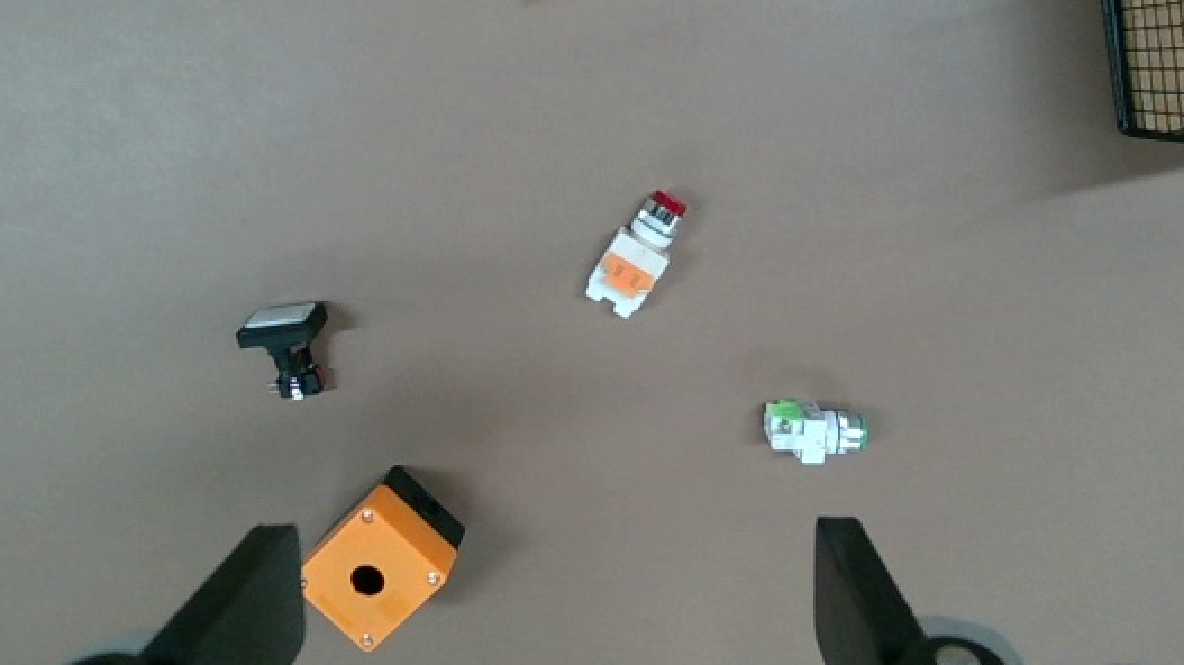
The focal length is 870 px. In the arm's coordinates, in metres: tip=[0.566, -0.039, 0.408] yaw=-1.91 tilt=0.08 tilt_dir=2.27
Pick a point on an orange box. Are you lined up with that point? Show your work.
Orange box: pixel (378, 565)
Where the gripper would land: (629, 203)
Gap right in the picture: about -0.163 m
Gap up in the picture: about -0.222 m
Picture right, in the arm's axes = (cos(yaw), sin(yaw)) = (cos(-1.91), sin(-1.91)) = (-0.333, -0.943)
Picture up, in the arm's axes = (-sin(yaw), cos(yaw)) = (0.943, -0.333)
Move = gap right * picture right + gap up * picture up = -0.163 * (-0.333, -0.943) + (-0.222) * (0.943, -0.333) = (-0.155, 0.228) m
Target = tip + move = (0.566, -0.039) + (-0.155, 0.228) = (0.411, 0.189) m
Distance to move = sqrt((-0.155)^2 + 0.228^2) = 0.276 m
Lined up (within 0.02 m)? 0.276 >= 0.02, so no
